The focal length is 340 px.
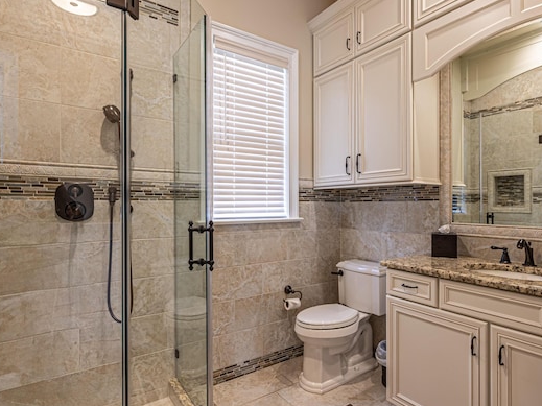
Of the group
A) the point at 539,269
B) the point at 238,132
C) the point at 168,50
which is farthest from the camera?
the point at 238,132

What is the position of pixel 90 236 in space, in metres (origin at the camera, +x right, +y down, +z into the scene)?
(-0.97, 0.18, 1.87)

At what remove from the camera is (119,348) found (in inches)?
76.0

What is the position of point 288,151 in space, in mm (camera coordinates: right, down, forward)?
(146, -414, 2719)

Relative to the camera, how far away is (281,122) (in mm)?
2715

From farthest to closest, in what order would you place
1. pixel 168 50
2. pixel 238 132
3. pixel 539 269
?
pixel 238 132, pixel 168 50, pixel 539 269

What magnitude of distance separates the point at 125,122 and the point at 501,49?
2.25 metres

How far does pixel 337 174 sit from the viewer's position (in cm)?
257

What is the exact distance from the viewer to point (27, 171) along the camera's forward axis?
170 centimetres

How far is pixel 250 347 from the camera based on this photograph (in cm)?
250

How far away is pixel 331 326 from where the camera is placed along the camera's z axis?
7.17ft

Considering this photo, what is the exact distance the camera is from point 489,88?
205 centimetres

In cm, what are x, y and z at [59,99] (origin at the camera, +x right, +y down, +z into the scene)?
(-108, -53, 177)

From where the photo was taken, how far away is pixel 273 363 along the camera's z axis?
8.52 ft

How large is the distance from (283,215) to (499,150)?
5.10 ft

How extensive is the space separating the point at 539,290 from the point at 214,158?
1979 mm

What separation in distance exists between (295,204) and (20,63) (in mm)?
1871

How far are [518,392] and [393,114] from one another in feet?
5.35

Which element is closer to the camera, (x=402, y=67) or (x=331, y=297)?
(x=402, y=67)

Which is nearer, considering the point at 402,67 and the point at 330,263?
the point at 402,67

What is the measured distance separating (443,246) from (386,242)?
534 millimetres

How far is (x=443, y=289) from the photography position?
167 cm

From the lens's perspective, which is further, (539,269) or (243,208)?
(243,208)
